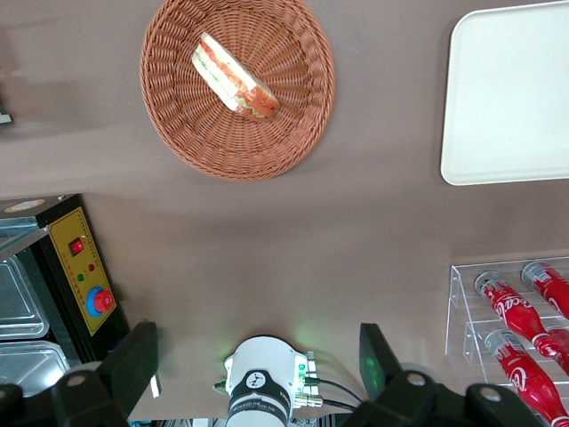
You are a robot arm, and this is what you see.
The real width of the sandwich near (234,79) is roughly 50 mm.
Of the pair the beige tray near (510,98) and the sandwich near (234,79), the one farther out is the beige tray.
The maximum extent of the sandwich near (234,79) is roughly 152 mm.
